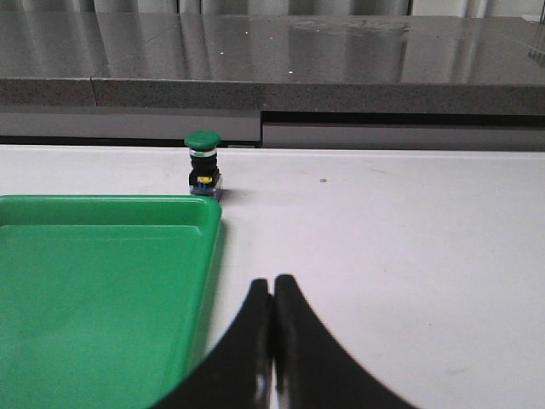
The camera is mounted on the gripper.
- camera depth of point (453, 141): 23.5 inches
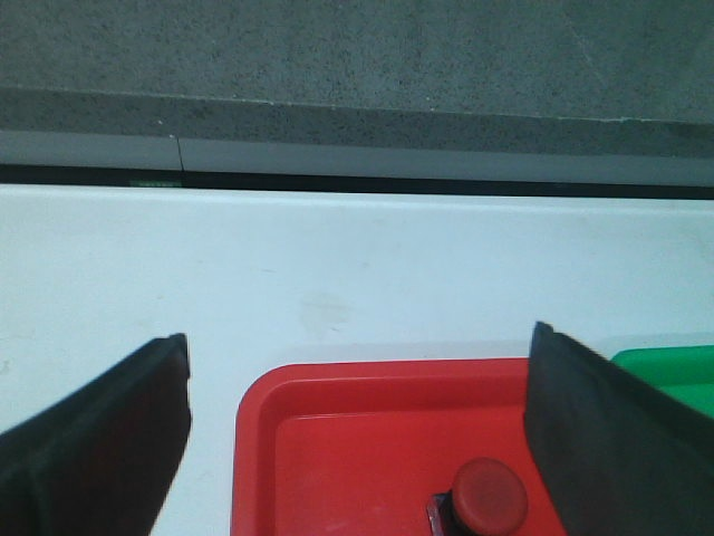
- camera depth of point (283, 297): 17.2 inches
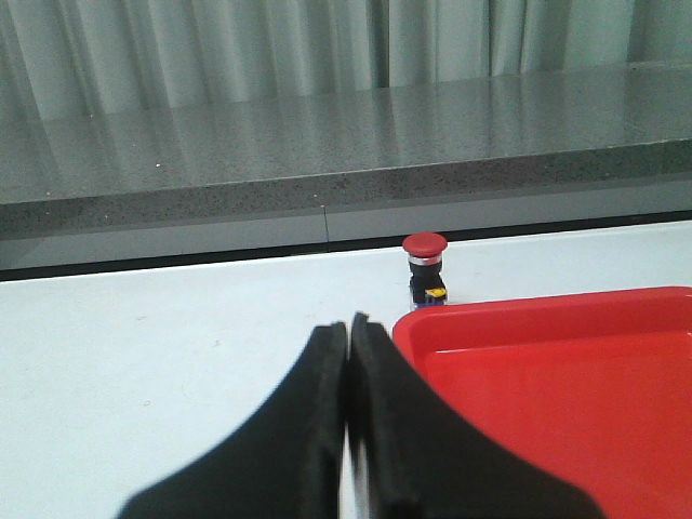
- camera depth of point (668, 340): 16.7 inches
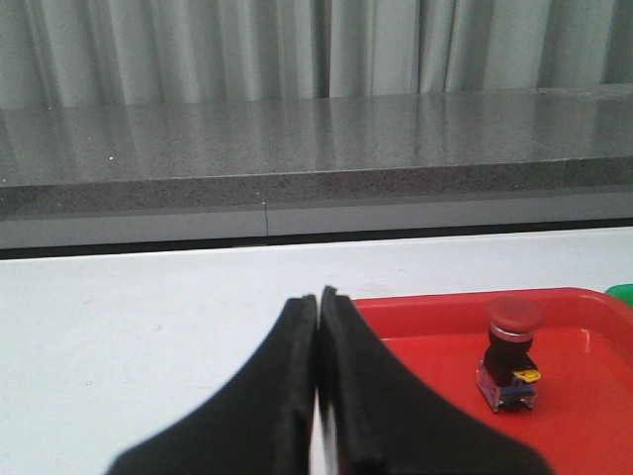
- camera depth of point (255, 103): 44.9 inches
